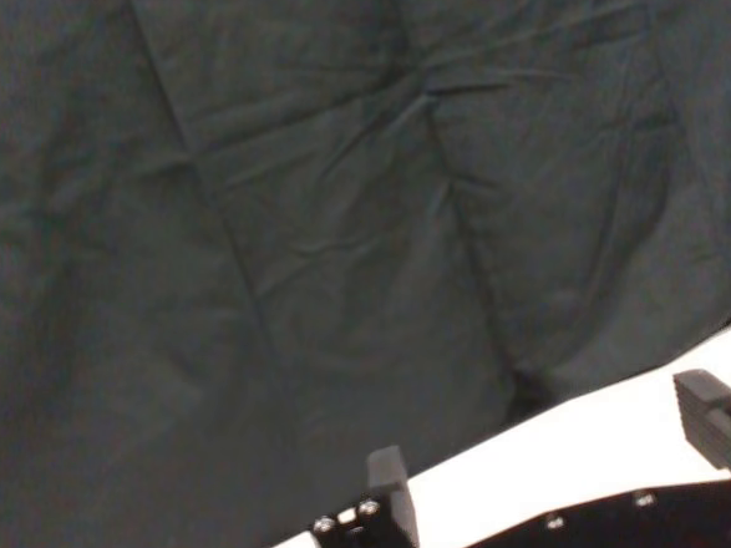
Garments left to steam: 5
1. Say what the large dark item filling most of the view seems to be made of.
It seems to be made of woven fabric.
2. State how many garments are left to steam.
There are 5 garments left to steam.
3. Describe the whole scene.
A dark, creased sheet of cloth fills most of the view, with fold lines running across it. A bright white area shows at the lower right. Along the bottom are dark gripper parts, including two grey fingers and some screws.
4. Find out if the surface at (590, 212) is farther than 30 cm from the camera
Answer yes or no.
Yes.
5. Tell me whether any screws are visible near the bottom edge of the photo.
Yes, there are several.
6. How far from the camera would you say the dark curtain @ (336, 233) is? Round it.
49 cm.
